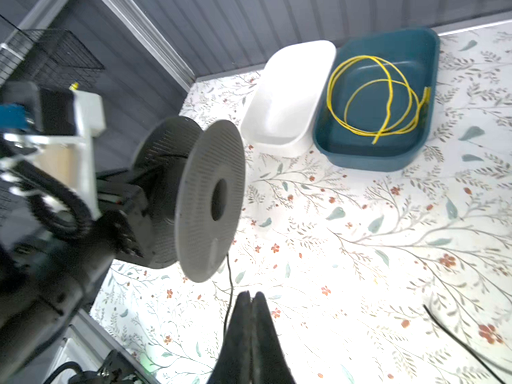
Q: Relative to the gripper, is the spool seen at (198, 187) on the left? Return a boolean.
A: True
